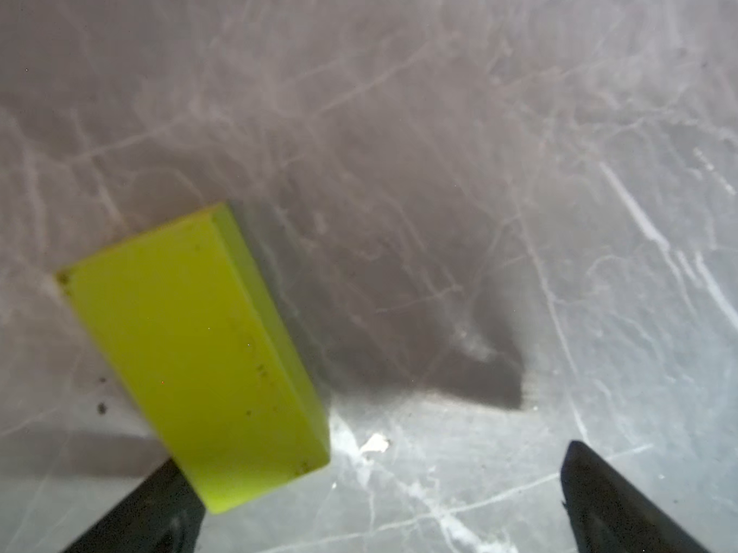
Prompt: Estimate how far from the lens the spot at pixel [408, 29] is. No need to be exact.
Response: 0.07 meters.

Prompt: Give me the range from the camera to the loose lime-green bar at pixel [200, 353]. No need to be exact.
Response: 0.08 meters.

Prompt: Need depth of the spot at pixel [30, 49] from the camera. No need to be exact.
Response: 0.07 meters.

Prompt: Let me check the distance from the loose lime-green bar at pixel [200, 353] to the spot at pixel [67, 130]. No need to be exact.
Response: 0.05 meters.

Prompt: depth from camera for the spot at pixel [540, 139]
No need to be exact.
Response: 0.08 meters.

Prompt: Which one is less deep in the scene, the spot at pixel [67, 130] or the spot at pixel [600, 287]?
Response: The spot at pixel [67, 130].

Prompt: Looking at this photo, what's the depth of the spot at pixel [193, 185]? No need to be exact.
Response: 0.08 meters.

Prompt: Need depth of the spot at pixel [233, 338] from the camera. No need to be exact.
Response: 0.08 meters.

